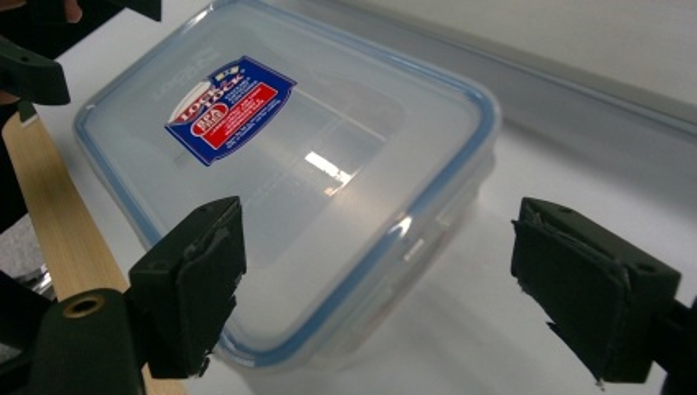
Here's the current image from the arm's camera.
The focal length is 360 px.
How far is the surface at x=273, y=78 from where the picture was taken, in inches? 6.2 inches.
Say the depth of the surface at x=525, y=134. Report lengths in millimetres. 189 millimetres.
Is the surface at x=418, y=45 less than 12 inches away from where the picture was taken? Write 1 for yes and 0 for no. 1
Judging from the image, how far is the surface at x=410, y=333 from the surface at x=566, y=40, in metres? 0.176 metres.
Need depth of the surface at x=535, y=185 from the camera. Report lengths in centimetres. 17.4 centimetres.
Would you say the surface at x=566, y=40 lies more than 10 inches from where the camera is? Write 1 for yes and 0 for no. 0
